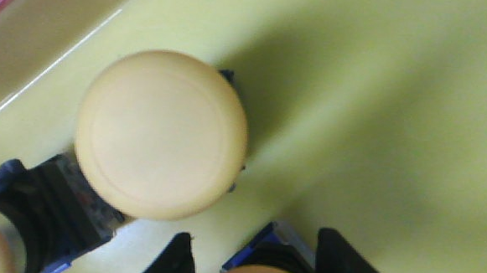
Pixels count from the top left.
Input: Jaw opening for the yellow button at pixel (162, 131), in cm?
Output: Looks like 3.7 cm.
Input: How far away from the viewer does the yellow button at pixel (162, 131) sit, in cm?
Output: It's 9.1 cm away.
